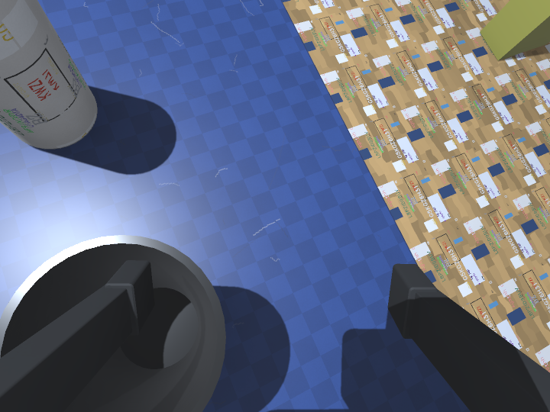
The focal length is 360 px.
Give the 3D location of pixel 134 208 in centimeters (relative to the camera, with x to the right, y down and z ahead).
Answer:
(-9.0, 0.2, 22.6)

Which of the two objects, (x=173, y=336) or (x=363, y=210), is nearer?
(x=173, y=336)

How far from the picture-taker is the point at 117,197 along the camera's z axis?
0.742 ft

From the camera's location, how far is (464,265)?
0.975 metres

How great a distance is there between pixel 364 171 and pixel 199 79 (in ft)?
0.450

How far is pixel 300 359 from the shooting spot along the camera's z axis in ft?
0.713

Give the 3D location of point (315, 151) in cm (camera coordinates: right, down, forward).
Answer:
(3.0, -3.9, 25.7)

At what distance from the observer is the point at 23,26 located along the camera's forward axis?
0.487ft

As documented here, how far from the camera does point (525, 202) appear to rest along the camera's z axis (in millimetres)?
1061

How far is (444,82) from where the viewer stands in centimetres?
113.5

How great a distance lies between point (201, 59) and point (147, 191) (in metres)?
0.108

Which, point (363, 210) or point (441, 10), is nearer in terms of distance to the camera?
point (363, 210)

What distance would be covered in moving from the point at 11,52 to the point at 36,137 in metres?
0.069

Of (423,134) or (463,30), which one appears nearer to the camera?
(423,134)

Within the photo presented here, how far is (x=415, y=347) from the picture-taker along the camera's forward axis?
0.230 meters

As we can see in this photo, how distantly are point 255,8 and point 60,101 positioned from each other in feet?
0.554

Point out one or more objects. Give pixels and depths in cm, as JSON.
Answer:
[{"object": "cup", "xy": [162, 344], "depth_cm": 20.4}]

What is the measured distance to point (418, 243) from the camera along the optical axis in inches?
38.22
